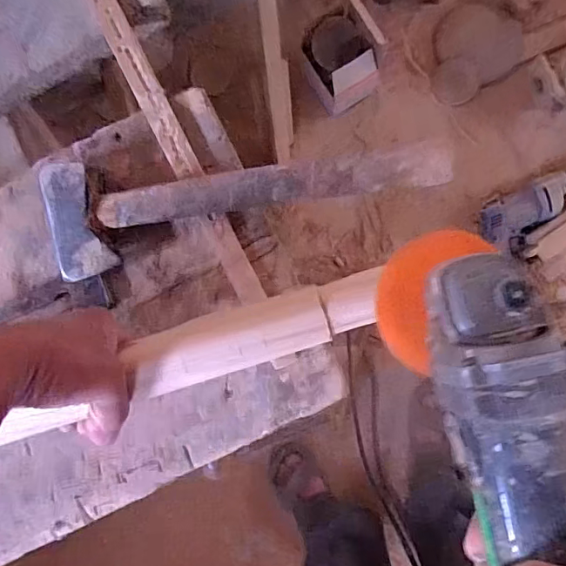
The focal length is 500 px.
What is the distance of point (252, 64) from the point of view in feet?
3.648

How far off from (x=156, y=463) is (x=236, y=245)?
200 mm

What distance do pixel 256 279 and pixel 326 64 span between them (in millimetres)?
719

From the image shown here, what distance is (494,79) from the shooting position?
1.067 m

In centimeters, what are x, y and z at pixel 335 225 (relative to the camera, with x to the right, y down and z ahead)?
(11.6, -12.6, 110.9)

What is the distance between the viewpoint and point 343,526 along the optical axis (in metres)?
1.035

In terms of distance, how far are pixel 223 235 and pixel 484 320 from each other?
227mm

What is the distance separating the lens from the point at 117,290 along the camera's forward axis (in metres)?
0.436

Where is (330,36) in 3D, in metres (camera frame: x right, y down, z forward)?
(0.093, -0.482, 0.983)

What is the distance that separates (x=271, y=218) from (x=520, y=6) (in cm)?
69.9

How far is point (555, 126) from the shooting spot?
1.058 metres

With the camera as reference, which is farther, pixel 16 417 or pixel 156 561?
pixel 156 561

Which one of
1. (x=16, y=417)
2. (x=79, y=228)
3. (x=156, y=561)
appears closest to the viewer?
(x=16, y=417)

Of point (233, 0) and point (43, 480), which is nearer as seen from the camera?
point (43, 480)

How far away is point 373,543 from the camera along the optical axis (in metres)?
1.011

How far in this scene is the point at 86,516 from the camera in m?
0.441

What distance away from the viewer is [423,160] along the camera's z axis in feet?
1.240

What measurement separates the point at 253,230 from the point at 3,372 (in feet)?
0.716

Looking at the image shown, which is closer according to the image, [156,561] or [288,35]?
[288,35]

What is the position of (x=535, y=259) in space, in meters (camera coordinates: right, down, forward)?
(0.537, -0.049, 1.067)

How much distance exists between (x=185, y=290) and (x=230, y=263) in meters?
0.047

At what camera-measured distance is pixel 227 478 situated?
114.7 cm

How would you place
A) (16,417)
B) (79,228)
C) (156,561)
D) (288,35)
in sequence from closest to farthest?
(16,417) < (79,228) < (288,35) < (156,561)
